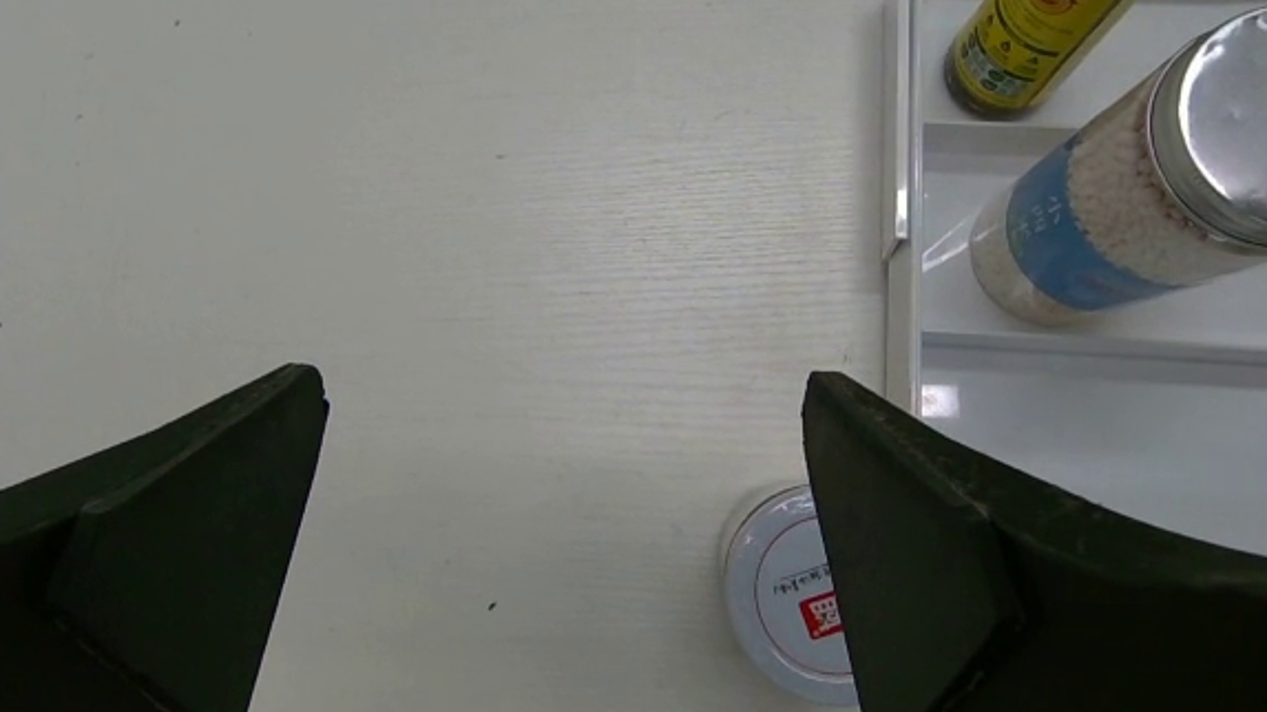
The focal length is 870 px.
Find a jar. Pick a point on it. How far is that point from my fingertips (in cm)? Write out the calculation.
Where the fingertips would meet: at (557, 389), depth ≈ 14.9 cm
Jar: at (794, 602), depth ≈ 24.8 cm
Forward = object depth - fingertip depth = 24.8 - 14.9 = 9.9 cm
Right of the fingertips ≈ 6.4 cm
Down from the fingertips ≈ 7.2 cm
Total distance = √(forward² + right² + down²) = √(9.9² + 6.4² + 7.2²) = 13.8 cm
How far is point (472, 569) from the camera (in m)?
0.355
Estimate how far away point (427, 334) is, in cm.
37.7
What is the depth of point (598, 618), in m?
0.345
